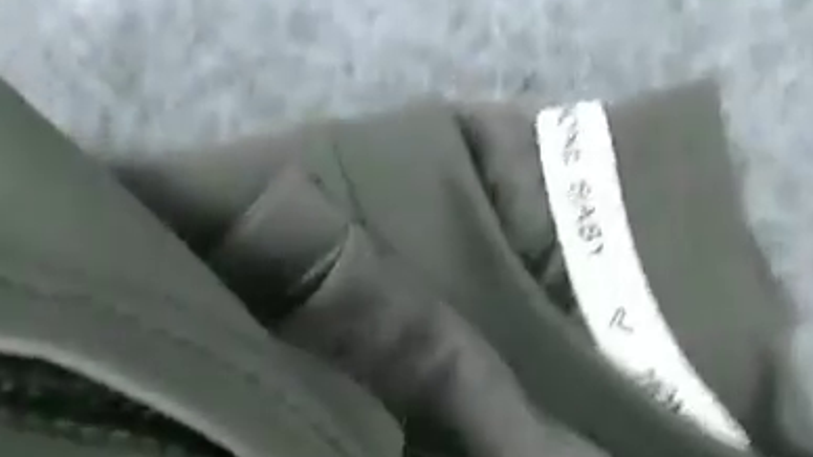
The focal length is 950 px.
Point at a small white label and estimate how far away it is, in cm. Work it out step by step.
Location: (577, 158)
Edge pixels: (548, 109), (681, 414)
Size in pixels = √((681 − 548)² + (414 − 109)²) = 333 px
True size ≈ 4.9 cm
Distance from the camera = focal length × true size / size in pixels = 950 × 4.9 / 333 = 14.0 cm
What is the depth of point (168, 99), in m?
0.16
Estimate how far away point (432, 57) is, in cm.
16.3
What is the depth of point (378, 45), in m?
0.16
